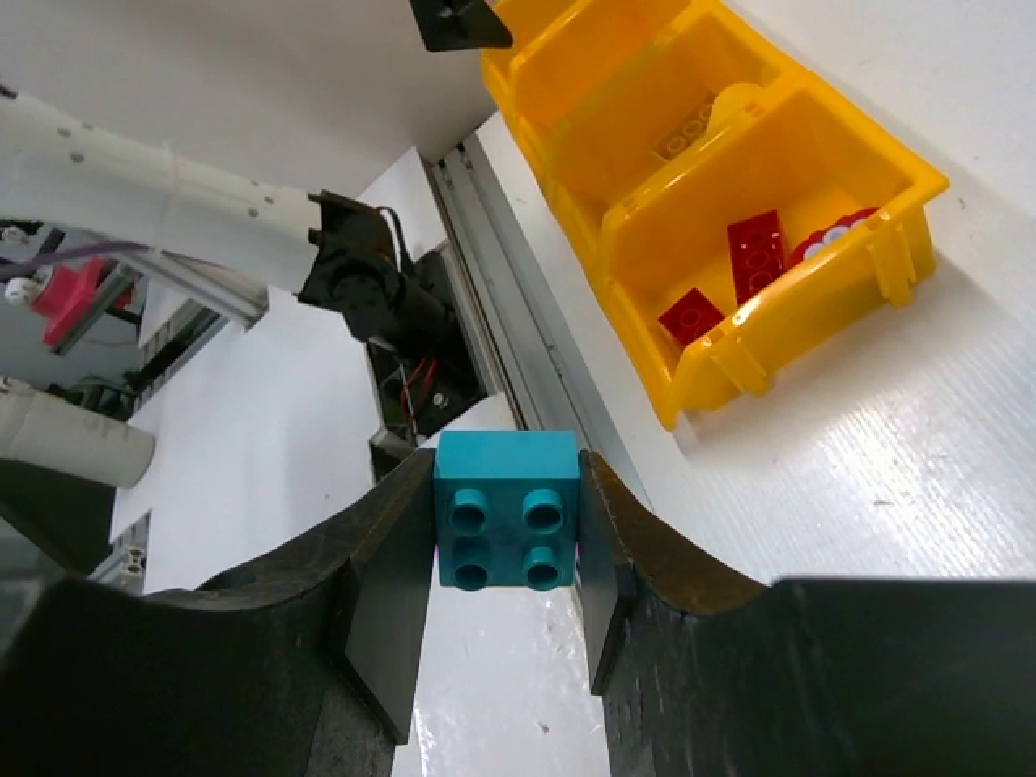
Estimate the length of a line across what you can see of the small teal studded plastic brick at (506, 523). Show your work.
True span ~ 3.4 cm
Edges: (506, 433), (506, 585)
Apparent span = 585 - 433 = 152 px
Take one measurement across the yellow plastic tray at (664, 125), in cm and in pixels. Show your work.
True span ~ 20.2 cm
Edges: (564, 231), (835, 92)
Apparent span = sqrt((835 - 564)**2 + (231 - 92)**2) = 305 px
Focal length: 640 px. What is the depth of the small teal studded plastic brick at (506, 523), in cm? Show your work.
Depth = focal length * true span / apparent span = 640 * 3.4 / 152 = 14.3 cm
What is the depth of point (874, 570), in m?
0.30
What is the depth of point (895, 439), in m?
0.32
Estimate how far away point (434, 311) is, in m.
0.54
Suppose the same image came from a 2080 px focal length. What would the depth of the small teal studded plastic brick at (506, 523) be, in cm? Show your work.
Depth = focal length * true span / apparent span = 2080 * 3.4 / 152 = 46.5 cm
